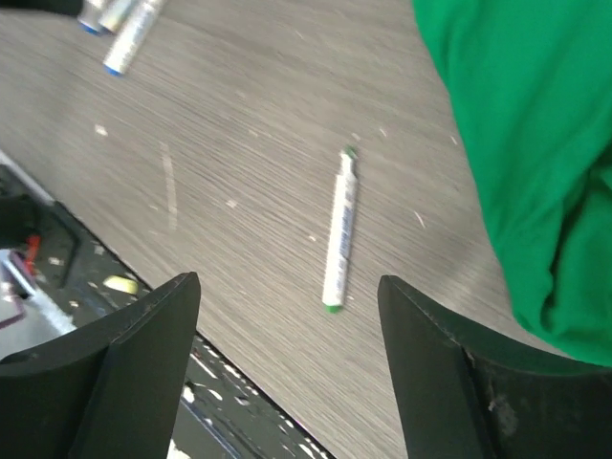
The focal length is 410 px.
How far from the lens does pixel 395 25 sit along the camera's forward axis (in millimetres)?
262

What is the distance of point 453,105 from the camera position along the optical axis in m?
0.235

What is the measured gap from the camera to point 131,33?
15.04 inches

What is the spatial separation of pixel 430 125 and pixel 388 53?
56mm

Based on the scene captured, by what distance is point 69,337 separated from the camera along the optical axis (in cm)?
8.8

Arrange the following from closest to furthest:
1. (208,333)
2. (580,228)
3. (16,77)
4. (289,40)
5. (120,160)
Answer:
(580,228) → (289,40) → (208,333) → (120,160) → (16,77)

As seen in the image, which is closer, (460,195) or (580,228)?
(580,228)

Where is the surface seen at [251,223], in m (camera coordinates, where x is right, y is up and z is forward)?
(-0.042, 0.005, 0.323)

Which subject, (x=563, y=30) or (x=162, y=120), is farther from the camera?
(x=162, y=120)

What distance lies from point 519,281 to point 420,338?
0.448 ft

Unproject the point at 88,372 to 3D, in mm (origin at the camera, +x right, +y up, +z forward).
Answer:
(-37, -25, 69)

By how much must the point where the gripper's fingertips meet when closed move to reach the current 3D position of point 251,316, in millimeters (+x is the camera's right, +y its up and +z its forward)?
(-36, -49, 177)

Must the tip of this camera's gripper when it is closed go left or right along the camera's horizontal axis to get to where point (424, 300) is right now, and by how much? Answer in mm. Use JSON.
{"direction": "right", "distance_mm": 40}

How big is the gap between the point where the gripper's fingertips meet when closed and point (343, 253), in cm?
13.3

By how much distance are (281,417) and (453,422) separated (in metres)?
0.260

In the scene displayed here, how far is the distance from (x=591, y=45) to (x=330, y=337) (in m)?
0.222

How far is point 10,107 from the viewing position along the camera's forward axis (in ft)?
1.681

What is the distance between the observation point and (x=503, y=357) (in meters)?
0.074

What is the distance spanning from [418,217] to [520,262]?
66 millimetres

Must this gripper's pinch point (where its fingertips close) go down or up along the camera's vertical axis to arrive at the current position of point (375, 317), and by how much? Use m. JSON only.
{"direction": "down", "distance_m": 0.039}

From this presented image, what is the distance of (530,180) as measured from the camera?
0.694ft

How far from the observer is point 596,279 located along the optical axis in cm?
20.1

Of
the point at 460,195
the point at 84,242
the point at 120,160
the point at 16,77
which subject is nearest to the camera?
the point at 460,195

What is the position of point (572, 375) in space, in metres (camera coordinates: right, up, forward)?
(0.030, -0.016, 0.046)

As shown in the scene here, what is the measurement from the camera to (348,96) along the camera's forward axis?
0.917 feet

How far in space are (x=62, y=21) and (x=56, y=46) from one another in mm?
27

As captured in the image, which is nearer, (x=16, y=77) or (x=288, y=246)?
(x=288, y=246)
